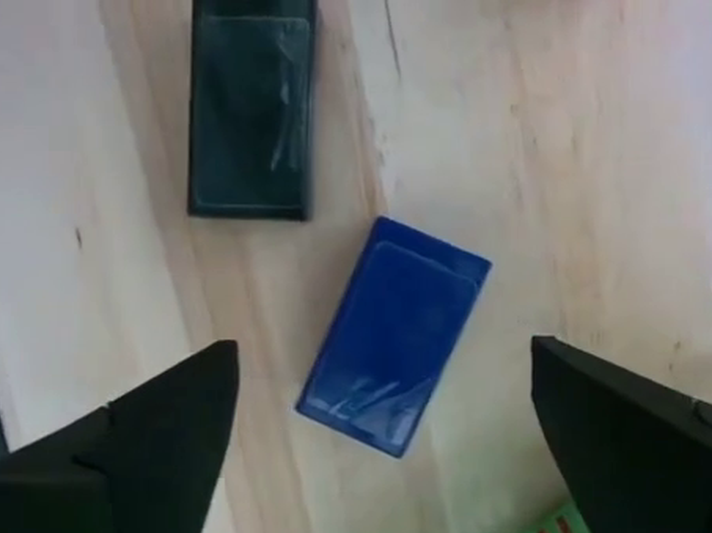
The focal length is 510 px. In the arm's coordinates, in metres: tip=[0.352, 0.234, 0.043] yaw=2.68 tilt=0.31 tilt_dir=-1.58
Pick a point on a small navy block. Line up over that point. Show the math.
Small navy block: at (411, 293)
Where the gripper would land: (403, 333)
Error right in the image ≈ 0.001 m
Error up in the image ≈ 0.011 m
Image right, in the arm's axes = (cos(yaw), sin(yaw)) = (cos(2.68), sin(2.68)) = (-0.895, 0.445)
Image up, in the arm's axes = (-sin(yaw), cos(yaw)) = (-0.445, -0.895)
Move = error right × image right + error up × image up = 0.001 × (-0.895, 0.445) + 0.011 × (-0.445, -0.895) = (-0.006, -0.009) m
New position = tip + move = (0.352, 0.234) + (-0.006, -0.009) = (0.346, 0.225) m
Distance to move = √((-0.006)² + (-0.009)²) = 0.011 m
Lined up already (within 0.02 m)? 0.011 < 0.02, so yes
